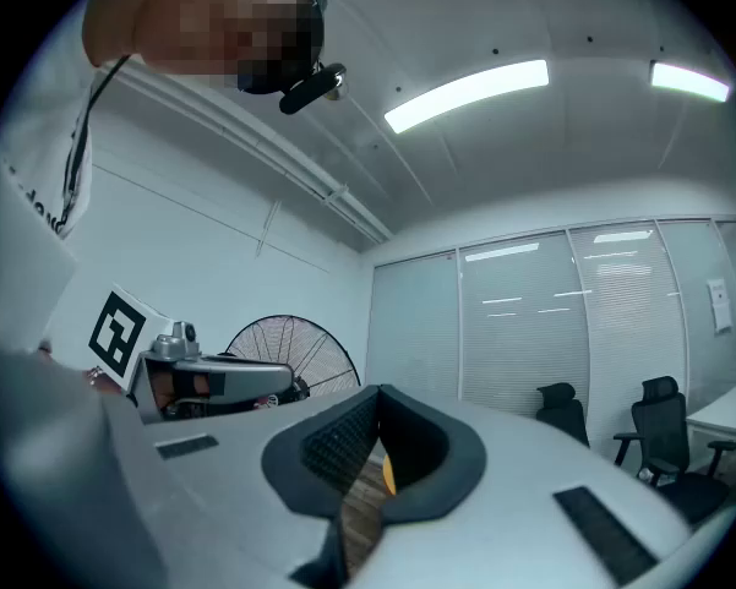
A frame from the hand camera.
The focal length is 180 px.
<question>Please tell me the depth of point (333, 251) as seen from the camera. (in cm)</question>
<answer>231.5 centimetres.</answer>
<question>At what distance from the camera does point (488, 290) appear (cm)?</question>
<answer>149.5 centimetres.</answer>
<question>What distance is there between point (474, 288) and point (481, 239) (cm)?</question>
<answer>51.7 centimetres.</answer>
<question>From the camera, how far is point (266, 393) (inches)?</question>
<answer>5.8 inches.</answer>
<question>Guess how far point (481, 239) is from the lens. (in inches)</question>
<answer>63.8 inches.</answer>
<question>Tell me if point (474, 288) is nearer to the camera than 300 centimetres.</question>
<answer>Yes.</answer>
